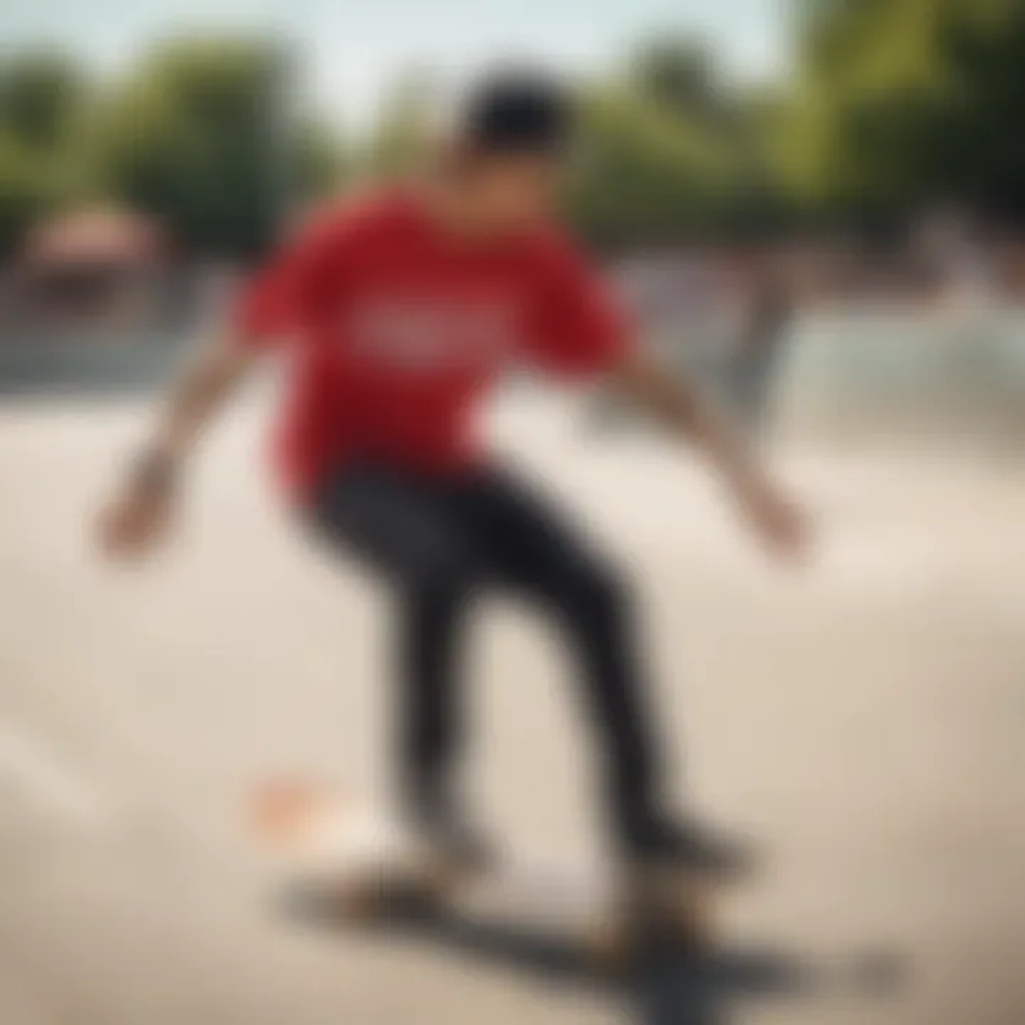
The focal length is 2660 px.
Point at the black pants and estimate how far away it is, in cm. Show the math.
Pixel: (437, 598)
Edge pixels: (360, 464), (654, 812)
Apparent size = sqrt((654 - 360)^2 + (812 - 464)^2) = 456 px
Actual size ≈ 78.7 cm
Distance = focal length * actual size / apparent size = 2660 * 78.7 / 456 = 459.1 cm
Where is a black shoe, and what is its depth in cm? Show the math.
Pixel: (688, 849)
Edge pixels: (627, 836), (753, 863)
Apparent size = sqrt((753 - 627)^2 + (863 - 836)^2) = 129 px
Actual size ≈ 22.8 cm
Distance = focal length * actual size / apparent size = 2660 * 22.8 / 129 = 470.1 cm
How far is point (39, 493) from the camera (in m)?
4.62
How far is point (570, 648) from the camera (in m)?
4.63
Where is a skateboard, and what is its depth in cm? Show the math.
Pixel: (486, 901)
Edge pixels: (255, 837), (712, 936)
Apparent size = sqrt((712 - 255)^2 + (936 - 837)^2) = 468 px
Actual size ≈ 82.7 cm
Distance = focal length * actual size / apparent size = 2660 * 82.7 / 468 = 470.0 cm
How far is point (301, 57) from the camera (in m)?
4.65
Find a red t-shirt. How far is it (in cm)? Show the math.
Pixel: (414, 332)
Edge pixels: (246, 343), (608, 292)
Apparent size = sqrt((608 - 246)^2 + (343 - 292)^2) = 366 px
Actual size ≈ 62.2 cm
Distance = focal length * actual size / apparent size = 2660 * 62.2 / 366 = 452.1 cm
